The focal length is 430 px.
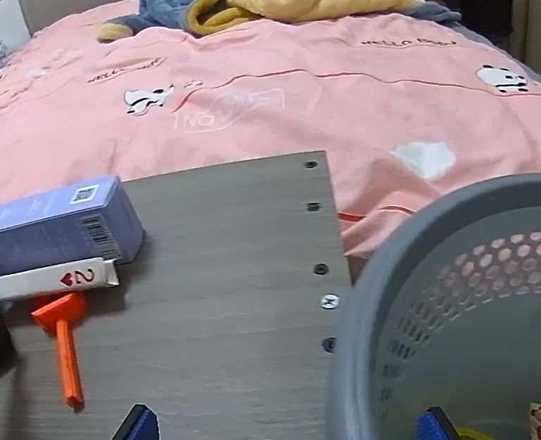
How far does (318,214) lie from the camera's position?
0.824 feet

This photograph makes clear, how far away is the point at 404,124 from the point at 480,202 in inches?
10.74

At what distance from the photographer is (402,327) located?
202mm

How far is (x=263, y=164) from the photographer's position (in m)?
0.30

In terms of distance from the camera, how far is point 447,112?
1.586 feet

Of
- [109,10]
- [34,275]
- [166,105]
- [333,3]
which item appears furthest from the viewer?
[109,10]

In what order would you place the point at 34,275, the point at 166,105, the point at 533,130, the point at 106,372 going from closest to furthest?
the point at 106,372 < the point at 34,275 < the point at 533,130 < the point at 166,105

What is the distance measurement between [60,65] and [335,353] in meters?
1.21

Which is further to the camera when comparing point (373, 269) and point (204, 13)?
point (204, 13)

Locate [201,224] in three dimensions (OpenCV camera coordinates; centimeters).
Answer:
(-4.1, 0.2, 26.0)

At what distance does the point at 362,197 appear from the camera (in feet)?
1.30

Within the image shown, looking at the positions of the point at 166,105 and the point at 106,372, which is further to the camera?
the point at 166,105

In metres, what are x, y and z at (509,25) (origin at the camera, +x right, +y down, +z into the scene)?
(0.859, -0.768, 1.317)

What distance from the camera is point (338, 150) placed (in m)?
0.43

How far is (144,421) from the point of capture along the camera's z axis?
9.9cm

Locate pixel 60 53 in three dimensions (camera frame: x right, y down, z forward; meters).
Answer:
(-0.683, -0.579, 1.237)

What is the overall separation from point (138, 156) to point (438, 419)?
46.5 cm

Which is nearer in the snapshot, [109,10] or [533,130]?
[533,130]

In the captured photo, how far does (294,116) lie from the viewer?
472 millimetres

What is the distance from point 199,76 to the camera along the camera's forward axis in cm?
61.9

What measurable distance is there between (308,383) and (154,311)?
3.54 inches

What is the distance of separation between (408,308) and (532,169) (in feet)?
1.02

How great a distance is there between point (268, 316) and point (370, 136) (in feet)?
0.99
